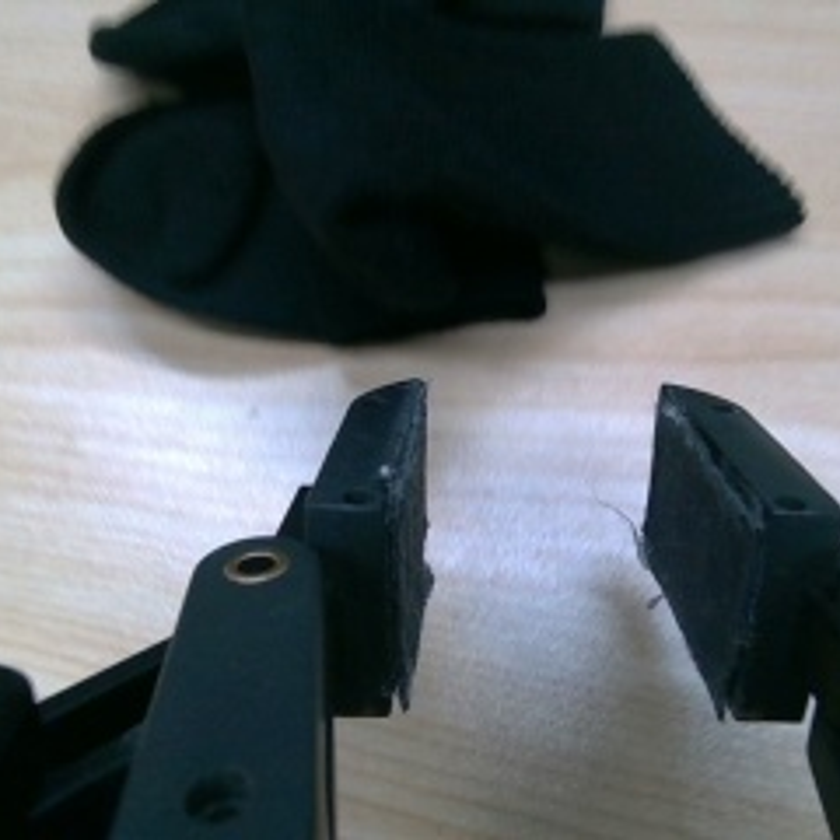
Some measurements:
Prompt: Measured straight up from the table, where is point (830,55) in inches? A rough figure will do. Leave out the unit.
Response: 0

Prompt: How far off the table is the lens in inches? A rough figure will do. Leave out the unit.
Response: 4

